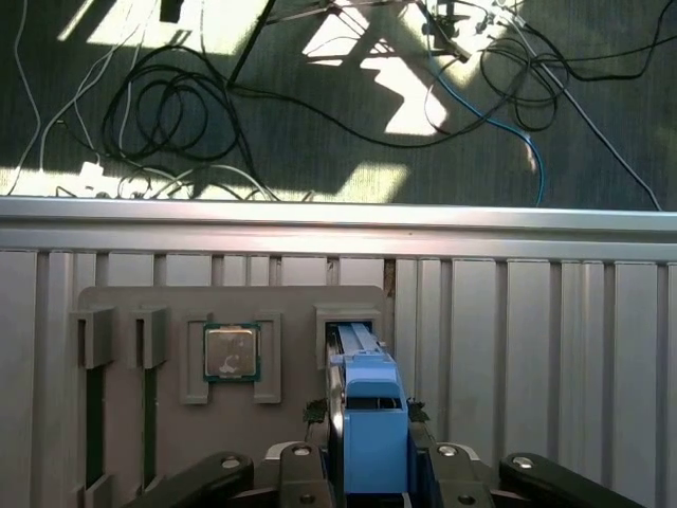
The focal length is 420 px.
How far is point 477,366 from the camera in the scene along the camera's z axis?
0.961 feet

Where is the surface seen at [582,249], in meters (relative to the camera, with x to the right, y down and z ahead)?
(0.174, -0.007, 0.296)

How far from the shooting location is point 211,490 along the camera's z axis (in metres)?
0.10

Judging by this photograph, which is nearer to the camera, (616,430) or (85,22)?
(616,430)

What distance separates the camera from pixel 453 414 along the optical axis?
0.29 metres

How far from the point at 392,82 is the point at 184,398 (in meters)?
1.05

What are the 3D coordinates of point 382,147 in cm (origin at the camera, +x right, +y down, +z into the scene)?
(11.8, -29.7, 111.6)

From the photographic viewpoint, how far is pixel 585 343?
0.969ft

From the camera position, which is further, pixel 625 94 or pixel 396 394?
pixel 625 94

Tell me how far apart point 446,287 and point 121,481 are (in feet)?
0.83

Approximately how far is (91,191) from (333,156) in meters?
0.65

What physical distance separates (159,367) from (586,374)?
29.7cm

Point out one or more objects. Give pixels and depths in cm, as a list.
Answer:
- matt grey holder (287,302): 28.1 cm
- table (549,349): 29.4 cm
- disk (373,428): 12.8 cm
- silver chip (231,354): 26.7 cm

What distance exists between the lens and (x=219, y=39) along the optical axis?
3.630 ft

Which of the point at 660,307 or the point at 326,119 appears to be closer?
the point at 660,307

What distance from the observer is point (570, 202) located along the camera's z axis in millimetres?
1124

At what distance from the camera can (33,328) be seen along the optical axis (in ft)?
0.92

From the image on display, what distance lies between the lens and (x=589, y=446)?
29.4 cm
